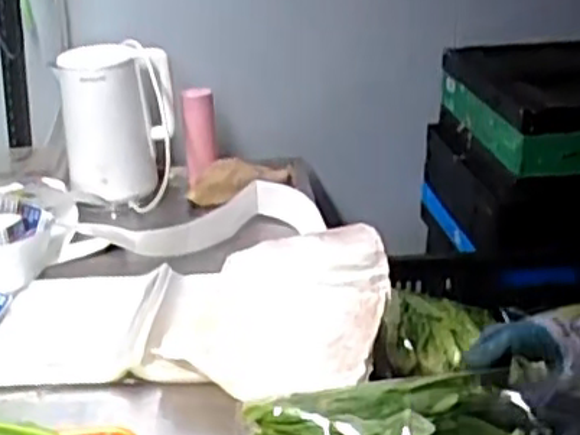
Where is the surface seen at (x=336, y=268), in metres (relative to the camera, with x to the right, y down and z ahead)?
(0.057, 0.062, 1.015)

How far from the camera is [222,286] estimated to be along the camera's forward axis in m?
1.069

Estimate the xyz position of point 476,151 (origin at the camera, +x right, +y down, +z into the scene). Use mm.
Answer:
(301, -106, 1376)

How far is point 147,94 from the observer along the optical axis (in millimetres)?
1312

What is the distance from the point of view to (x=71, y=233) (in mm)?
1182

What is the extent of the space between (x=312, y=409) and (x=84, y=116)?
76.4 cm

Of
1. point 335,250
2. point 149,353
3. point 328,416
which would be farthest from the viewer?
point 335,250

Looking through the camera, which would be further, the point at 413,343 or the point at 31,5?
the point at 31,5

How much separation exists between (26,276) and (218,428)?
0.398 meters

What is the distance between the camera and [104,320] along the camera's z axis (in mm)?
1171

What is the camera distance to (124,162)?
1.358m

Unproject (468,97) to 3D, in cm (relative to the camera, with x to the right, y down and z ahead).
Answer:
(28.8, -19.3, 138.5)

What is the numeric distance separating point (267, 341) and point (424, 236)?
0.760 meters

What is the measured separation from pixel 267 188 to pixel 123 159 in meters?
0.254

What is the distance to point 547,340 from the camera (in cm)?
77.4

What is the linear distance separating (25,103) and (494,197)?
774 millimetres

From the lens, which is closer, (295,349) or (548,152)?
(295,349)

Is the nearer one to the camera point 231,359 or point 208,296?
point 231,359

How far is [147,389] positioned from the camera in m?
0.907

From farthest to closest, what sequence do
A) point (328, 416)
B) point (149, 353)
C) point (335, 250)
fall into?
point (335, 250)
point (149, 353)
point (328, 416)

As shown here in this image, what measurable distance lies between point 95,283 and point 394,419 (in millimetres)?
574

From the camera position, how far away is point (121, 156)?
134.9 centimetres

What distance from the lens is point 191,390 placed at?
0.916m
